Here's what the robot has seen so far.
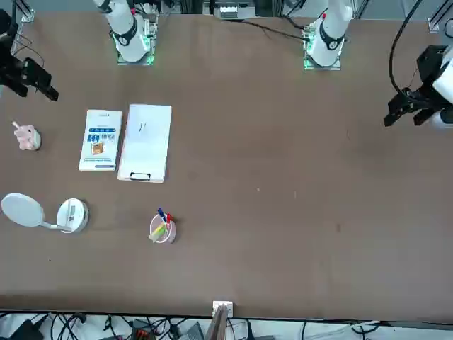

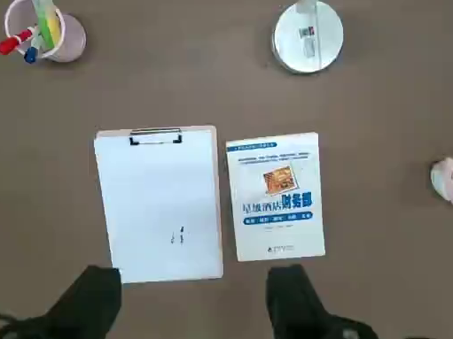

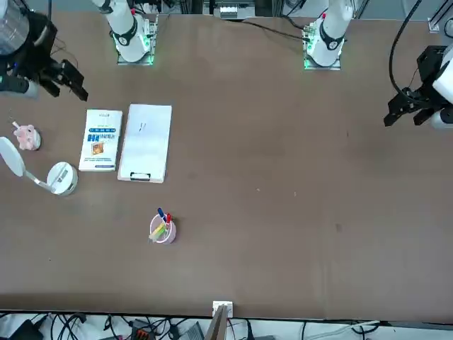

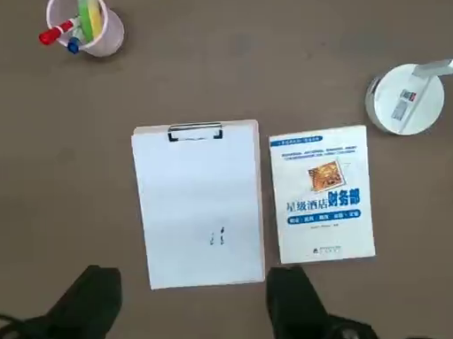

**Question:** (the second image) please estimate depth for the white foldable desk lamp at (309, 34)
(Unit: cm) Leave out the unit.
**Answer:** 58.1

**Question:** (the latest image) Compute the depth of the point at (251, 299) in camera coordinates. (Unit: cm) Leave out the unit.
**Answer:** 66.7

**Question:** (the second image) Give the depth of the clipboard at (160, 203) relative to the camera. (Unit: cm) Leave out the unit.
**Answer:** 65.6

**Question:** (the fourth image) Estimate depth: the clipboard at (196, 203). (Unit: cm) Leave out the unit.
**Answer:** 62.8

